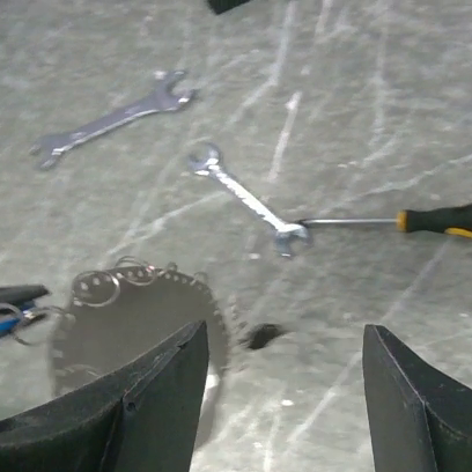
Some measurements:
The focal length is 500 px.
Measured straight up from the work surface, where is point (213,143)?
0.0 inches
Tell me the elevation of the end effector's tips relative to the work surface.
11.7 inches
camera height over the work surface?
17.2 inches
